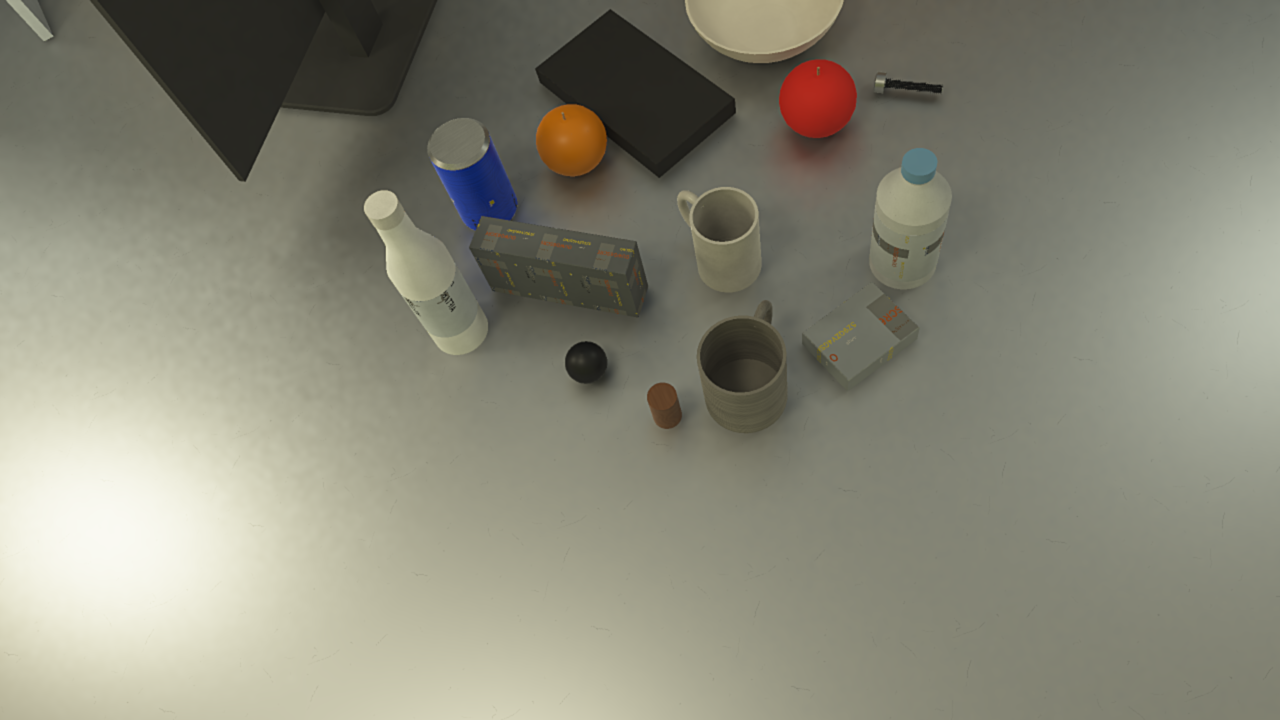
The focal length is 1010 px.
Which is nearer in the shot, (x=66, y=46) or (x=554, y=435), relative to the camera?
(x=554, y=435)

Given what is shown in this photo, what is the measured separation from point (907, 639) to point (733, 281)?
0.382 metres

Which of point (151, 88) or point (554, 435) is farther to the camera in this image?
point (151, 88)

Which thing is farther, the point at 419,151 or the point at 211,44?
the point at 419,151

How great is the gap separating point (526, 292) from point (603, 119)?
0.742 ft

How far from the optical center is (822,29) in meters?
1.112

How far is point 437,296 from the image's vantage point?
3.142 ft

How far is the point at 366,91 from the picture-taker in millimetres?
1231

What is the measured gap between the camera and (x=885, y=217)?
36.65 inches

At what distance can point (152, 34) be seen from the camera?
934mm

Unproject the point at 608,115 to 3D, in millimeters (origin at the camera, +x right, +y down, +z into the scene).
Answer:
(-36, -276, 1140)

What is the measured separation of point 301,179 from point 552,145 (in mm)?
327

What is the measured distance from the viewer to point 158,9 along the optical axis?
0.937 metres

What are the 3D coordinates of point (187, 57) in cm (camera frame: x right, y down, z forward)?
(-44.1, -29.5, 98.3)

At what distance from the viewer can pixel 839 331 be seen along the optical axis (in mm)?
981

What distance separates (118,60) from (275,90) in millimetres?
362

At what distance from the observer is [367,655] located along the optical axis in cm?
93.2

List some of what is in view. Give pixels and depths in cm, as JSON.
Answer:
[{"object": "can", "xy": [472, 171], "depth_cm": 102.7}, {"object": "mug", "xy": [724, 224], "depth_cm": 104.8}]
